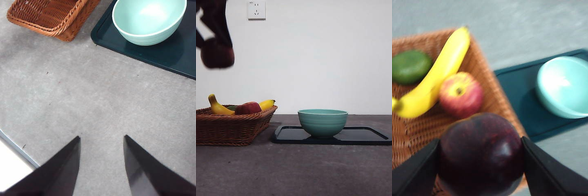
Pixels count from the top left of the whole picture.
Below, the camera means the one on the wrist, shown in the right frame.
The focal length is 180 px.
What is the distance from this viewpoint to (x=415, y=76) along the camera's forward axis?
0.31 meters

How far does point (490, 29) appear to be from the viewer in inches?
18.22

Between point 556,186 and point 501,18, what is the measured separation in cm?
47.9

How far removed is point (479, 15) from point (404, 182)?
47.7cm

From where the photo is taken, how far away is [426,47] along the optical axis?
13.68 inches

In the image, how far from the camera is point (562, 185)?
7.2 cm

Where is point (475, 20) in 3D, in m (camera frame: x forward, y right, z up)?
(0.470, -0.038, 0.195)

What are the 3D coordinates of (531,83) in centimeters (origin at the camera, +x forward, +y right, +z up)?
(39.8, 8.9, 3.1)

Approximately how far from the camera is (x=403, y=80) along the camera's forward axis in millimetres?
310

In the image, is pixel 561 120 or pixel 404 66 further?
pixel 561 120

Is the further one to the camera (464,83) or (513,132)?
(464,83)

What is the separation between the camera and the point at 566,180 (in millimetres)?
75

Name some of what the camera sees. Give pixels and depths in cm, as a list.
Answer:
- plum [482, 156]: 9.3 cm
- dull green oval fruit [407, 66]: 30.4 cm
- long yellow banana [431, 81]: 30.2 cm
- red apple [461, 94]: 27.6 cm

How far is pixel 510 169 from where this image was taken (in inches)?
3.84

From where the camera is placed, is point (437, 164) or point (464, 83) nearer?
point (437, 164)

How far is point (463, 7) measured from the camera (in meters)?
0.49

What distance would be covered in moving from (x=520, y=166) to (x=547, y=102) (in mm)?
243

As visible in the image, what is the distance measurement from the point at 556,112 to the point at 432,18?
0.36 meters
